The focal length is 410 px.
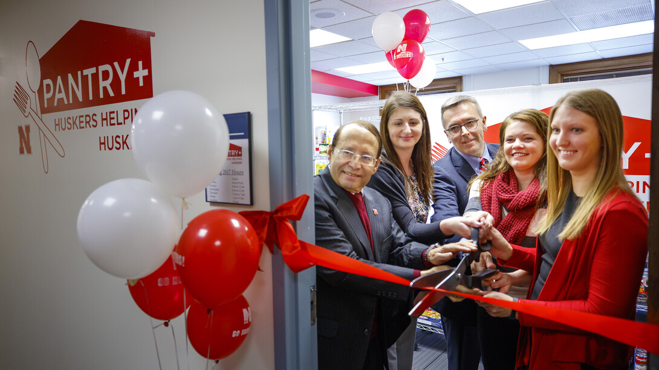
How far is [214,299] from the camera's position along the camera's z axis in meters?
1.16

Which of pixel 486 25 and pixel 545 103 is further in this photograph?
pixel 486 25

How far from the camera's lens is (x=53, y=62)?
2199 mm

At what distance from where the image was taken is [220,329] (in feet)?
4.40

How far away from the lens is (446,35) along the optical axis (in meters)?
6.08

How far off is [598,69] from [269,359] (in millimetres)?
8620

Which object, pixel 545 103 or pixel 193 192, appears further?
pixel 545 103

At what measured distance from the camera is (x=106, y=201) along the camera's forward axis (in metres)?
1.14

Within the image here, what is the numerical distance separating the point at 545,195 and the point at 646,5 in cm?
500

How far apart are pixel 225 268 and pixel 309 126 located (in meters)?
0.58

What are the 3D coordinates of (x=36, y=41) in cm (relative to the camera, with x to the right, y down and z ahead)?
(-165, -81, 231)

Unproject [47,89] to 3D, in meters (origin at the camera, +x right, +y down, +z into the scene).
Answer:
(-1.54, -0.52, 2.25)

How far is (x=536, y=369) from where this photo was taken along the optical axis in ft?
4.12

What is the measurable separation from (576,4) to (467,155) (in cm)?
396

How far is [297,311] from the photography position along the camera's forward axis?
1.39m

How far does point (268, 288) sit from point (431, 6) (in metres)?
4.44

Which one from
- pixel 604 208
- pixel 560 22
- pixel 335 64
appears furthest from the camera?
pixel 335 64

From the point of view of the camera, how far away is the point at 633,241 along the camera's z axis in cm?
103

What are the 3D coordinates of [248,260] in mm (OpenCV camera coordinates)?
(-232, 216, 1174)

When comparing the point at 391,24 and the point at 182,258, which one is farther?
the point at 391,24

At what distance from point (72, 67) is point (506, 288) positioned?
2.22 metres

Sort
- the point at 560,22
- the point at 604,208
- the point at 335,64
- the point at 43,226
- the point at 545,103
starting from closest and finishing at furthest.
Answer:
the point at 604,208
the point at 43,226
the point at 545,103
the point at 560,22
the point at 335,64

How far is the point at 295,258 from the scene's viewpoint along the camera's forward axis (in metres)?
1.31
